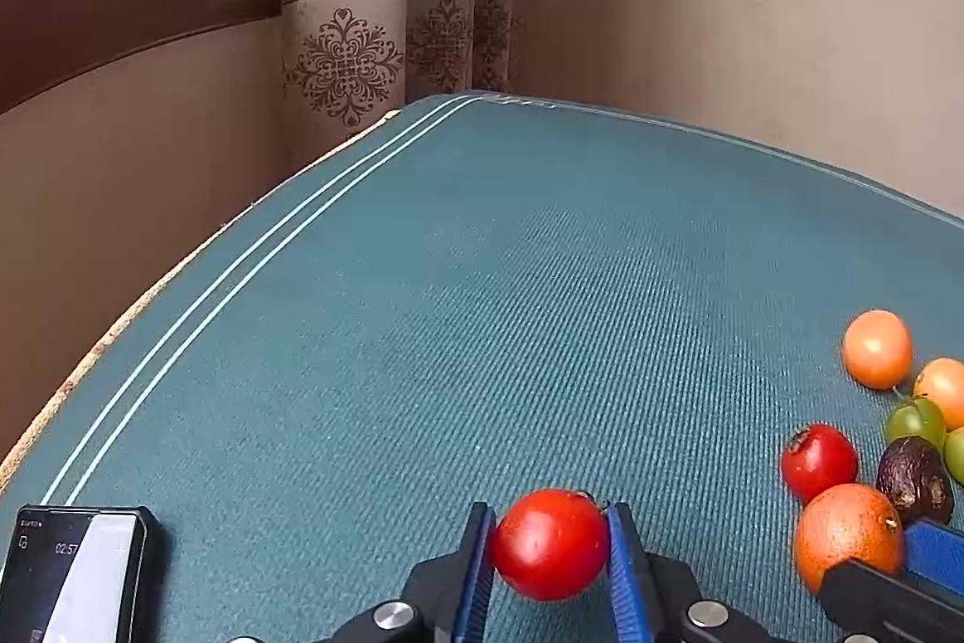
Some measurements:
Query: In image coordinates where x increases rightward, what sign, positive or negative, does the horizontal displacement from the dark wrinkled fruit at column 913, row 479 to the red tomato at column 549, row 546 have?
Result: Negative.
Query: A person stands opposite the camera, facing it. Is 'reach right from the red tomato at column 549, row 546' the right advice for getting the dark wrinkled fruit at column 913, row 479?
Result: No.
